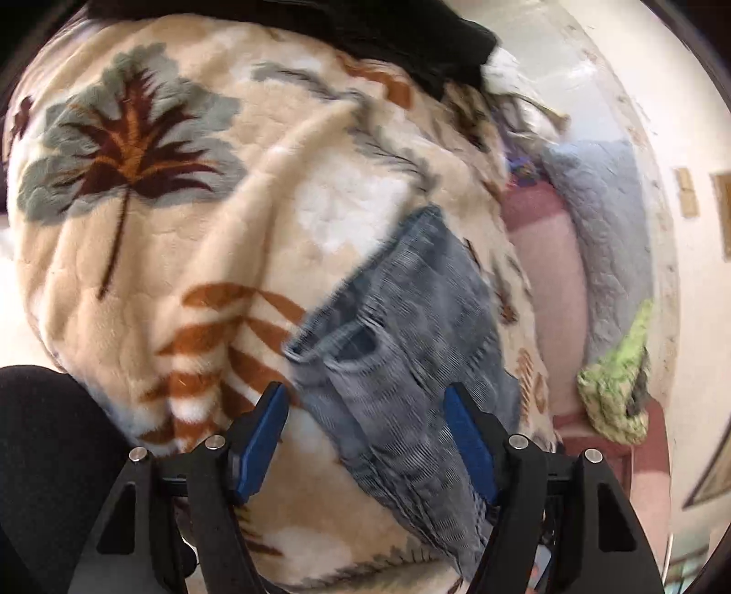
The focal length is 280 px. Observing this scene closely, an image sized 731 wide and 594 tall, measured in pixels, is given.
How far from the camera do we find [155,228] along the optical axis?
0.296ft

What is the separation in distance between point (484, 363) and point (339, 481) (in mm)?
131

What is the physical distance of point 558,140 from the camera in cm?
46.0

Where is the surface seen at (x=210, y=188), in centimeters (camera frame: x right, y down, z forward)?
(-7.1, -5.8, 10.7)

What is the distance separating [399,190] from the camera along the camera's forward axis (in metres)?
0.21

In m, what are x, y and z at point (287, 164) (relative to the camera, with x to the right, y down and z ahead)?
(-0.041, -0.079, 0.129)

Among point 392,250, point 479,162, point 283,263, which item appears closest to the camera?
point 283,263

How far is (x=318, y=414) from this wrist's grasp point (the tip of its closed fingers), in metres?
0.03

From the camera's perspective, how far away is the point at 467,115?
44.7 centimetres

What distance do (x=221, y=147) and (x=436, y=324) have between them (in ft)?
0.52

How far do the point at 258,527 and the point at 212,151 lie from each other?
190 millimetres

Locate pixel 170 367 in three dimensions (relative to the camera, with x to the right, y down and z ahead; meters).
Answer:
(-0.075, 0.021, 0.089)

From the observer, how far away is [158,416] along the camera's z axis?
0.282ft

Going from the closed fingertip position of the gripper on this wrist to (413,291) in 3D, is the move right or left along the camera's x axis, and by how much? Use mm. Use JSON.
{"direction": "right", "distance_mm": 28}

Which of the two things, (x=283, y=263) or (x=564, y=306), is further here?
(x=564, y=306)

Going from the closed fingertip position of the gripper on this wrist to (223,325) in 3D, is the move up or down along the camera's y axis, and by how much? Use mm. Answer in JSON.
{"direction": "up", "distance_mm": 30}

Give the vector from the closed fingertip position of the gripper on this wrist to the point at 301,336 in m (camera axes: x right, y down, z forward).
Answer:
(-0.029, -0.024, -0.003)

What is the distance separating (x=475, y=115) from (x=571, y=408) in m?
0.88

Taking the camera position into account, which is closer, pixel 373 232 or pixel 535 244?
pixel 373 232

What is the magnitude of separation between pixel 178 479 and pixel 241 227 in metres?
0.10

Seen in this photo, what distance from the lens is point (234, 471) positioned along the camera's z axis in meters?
0.06

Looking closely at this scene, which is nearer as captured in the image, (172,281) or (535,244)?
(172,281)

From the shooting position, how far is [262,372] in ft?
0.39

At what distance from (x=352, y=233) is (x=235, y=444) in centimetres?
13.3

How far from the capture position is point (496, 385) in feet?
0.67

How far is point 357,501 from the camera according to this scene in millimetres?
145

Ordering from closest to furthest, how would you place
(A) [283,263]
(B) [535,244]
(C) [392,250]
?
(A) [283,263] → (C) [392,250] → (B) [535,244]
